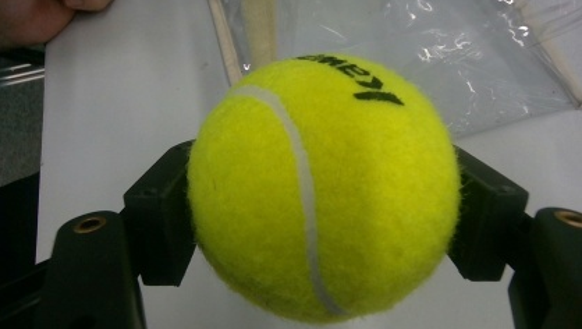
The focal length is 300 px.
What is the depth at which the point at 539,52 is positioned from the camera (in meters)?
0.245

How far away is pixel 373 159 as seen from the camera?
5.8cm

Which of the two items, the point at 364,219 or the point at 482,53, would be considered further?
the point at 482,53

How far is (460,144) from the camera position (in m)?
0.218

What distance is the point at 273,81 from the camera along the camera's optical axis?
69 millimetres

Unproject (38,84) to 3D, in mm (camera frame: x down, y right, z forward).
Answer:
(-293, -925, 1093)

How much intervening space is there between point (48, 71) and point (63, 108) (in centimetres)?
4.2

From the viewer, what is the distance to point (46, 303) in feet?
0.160

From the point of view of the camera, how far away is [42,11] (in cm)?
24.0

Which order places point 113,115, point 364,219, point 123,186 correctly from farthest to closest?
point 113,115, point 123,186, point 364,219

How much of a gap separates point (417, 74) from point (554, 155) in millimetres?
111

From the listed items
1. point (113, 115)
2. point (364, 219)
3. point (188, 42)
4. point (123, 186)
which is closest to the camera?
point (364, 219)

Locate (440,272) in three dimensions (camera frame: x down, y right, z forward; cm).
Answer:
(6.6, 9.2, 18.6)

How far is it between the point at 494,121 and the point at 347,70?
0.677ft

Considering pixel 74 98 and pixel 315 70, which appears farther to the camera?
pixel 74 98

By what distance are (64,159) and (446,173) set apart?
0.251 meters

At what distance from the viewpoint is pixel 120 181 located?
0.694 ft

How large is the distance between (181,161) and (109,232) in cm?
2.7

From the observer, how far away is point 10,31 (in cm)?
23.3

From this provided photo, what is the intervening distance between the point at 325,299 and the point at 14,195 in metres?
0.410

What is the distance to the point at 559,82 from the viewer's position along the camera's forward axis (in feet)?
0.766

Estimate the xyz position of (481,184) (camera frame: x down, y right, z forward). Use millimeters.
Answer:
(5, 47, 75)

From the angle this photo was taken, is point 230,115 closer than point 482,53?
Yes
